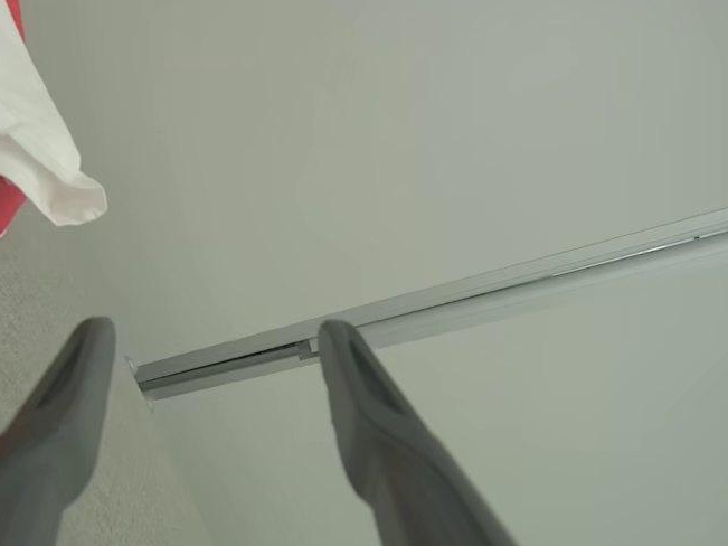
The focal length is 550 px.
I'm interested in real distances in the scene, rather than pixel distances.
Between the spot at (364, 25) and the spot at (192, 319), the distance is 41.5 centimetres.
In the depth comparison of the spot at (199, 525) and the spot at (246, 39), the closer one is the spot at (199, 525).
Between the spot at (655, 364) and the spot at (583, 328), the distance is 12.2 centimetres.
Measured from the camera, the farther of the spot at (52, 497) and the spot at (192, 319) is the spot at (192, 319).
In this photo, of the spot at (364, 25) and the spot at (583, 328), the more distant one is the spot at (583, 328).
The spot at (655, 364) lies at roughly 84.6 centimetres from the camera.
